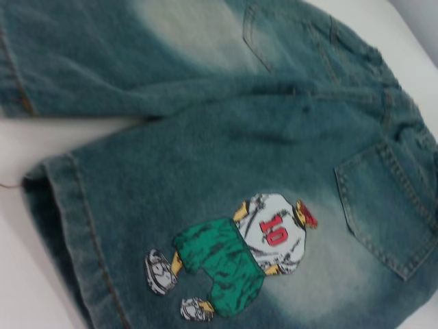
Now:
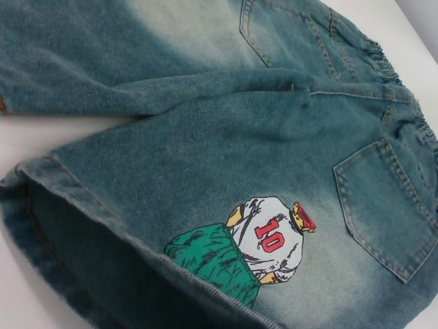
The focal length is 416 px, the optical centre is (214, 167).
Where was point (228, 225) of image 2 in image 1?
[234, 219]
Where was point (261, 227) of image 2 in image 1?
[265, 222]
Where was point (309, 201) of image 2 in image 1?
[311, 199]
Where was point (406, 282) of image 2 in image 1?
[406, 278]
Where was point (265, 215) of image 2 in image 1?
[270, 211]
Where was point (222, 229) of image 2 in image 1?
[229, 223]
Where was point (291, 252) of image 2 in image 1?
[294, 246]
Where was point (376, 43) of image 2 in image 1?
[376, 49]
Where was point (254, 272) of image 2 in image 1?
[259, 264]
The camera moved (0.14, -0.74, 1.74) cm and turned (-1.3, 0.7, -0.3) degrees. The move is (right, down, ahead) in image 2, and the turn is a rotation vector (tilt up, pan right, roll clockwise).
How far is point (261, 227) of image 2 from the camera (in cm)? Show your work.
In image 1: (265, 222)
Lens distortion: small
With the camera's turn undone = (265, 222) rotated by (1.3, -0.7, 0.3) degrees = (259, 213)
Shift in y = 213 − 227 = -14 px
Pixels from centre = 213 − 167 = 46 px
Depth = (focal length × move down − pixels from centre × move ahead) ÷ shift = (416 × (-0.74) − 46 × 1.74) ÷ (-14) = (-307.84 − 80.04) ÷ (-14) = -387.88 ÷ (-14) = 27.7 cm
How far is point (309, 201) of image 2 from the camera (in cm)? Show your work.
In image 1: (311, 199)
Lens distortion: small
With the camera's turn undone = (311, 199) rotated by (1.3, -0.7, 0.3) degrees = (305, 190)
Shift in y = 190 − 201 = -11 px
Pixels from centre = 190 − 167 = 23 px
Depth = (focal length × move down − pixels from centre × move ahead) ÷ shift = (416 × (-0.74) − 23 × 1.74) ÷ (-11) = (-307.84 − 40.02) ÷ (-11) = -347.86 ÷ (-11) = 31.6 cm
